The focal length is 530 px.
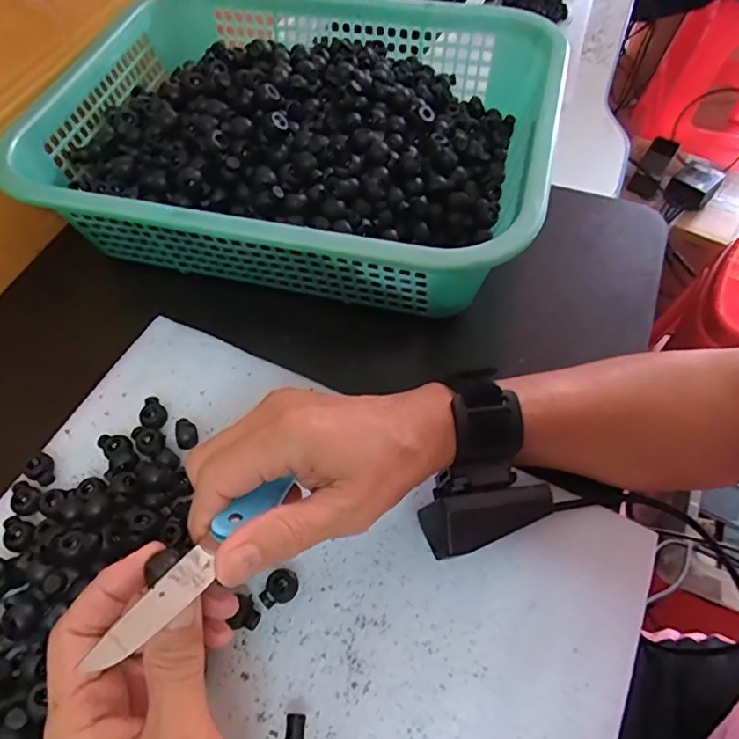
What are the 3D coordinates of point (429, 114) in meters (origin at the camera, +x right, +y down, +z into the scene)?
(0.047, -0.199, 0.418)

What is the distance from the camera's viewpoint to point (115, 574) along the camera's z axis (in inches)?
8.63

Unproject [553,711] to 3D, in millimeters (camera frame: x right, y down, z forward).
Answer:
(93, 173, 271)

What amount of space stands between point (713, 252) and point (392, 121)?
1.017m

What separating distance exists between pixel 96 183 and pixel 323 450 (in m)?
0.314

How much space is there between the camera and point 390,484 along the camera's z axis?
24.8 cm

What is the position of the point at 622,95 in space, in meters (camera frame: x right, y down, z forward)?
(0.985, -1.068, 2.094)

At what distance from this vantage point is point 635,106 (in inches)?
83.54

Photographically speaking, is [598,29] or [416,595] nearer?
[416,595]

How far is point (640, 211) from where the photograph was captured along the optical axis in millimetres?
465

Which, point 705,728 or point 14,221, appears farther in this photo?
point 14,221

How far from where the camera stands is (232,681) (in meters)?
0.281

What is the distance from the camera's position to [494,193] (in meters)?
0.427

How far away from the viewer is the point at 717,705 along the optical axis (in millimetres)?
401

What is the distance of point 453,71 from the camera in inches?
19.51

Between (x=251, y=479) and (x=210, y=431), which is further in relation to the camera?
(x=210, y=431)

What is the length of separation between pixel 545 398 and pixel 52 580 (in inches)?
11.09

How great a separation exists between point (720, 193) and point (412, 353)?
3.783 feet

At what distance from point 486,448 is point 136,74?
0.473m

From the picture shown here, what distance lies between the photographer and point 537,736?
0.266m

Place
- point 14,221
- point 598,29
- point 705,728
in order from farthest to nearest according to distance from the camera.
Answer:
1. point 598,29
2. point 14,221
3. point 705,728

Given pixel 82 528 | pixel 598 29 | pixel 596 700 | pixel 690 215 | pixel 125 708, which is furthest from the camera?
pixel 690 215

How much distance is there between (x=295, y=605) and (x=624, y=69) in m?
2.344
